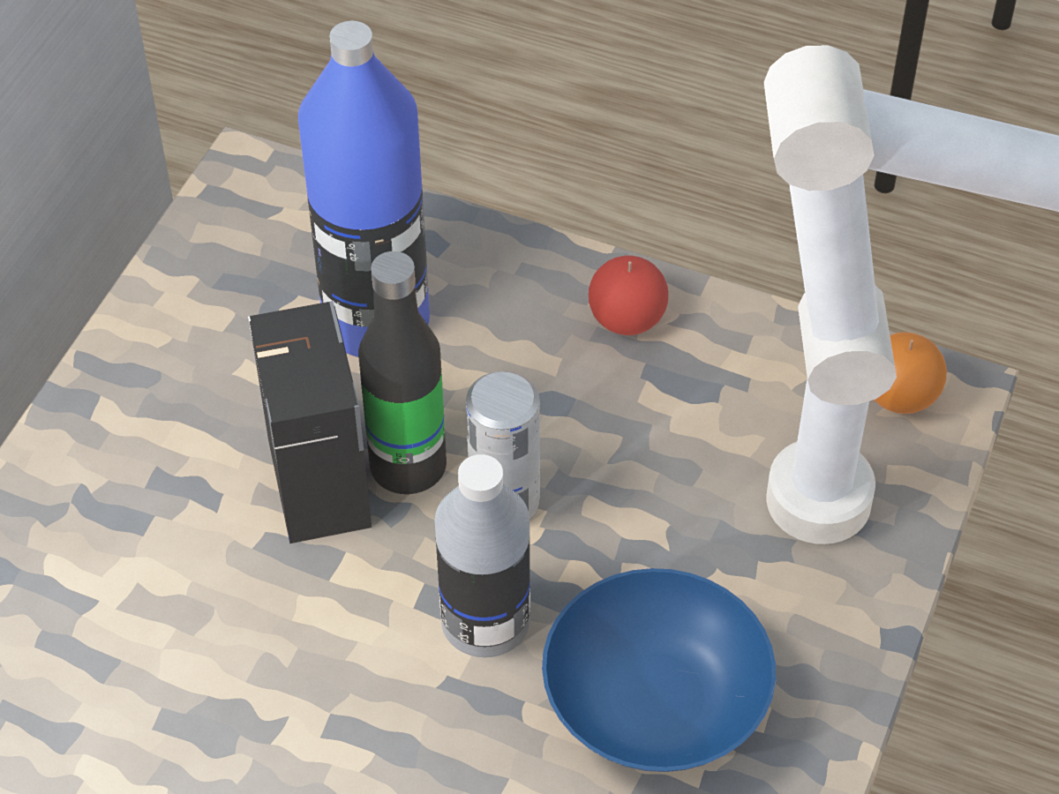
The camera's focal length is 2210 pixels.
Input: How far off is the point at 413,747 from whoever took this picture?
A: 3 feet
B: 21 feet
C: 5 feet
D: 10 feet
Output: C: 5 feet
Input: Find the distance between the bottle at pixel 484,561 and the camera.
A: 5 feet
B: 9 feet
Output: A: 5 feet
Input: Depth of the can at pixel 507,430 from the viewer?
A: 4 feet
B: 7 feet
C: 11 feet
D: 5 feet
Output: D: 5 feet
Input: How much distance separates the camera from the bowl at pixel 658,670?
A: 35 feet
B: 10 feet
C: 5 feet
D: 18 feet
Output: C: 5 feet
Input: How much further from the lens than the point at 434,407 is the point at 1015,213?
A: 21 feet
B: 2 feet
C: 4 feet
D: 10 feet
Output: C: 4 feet
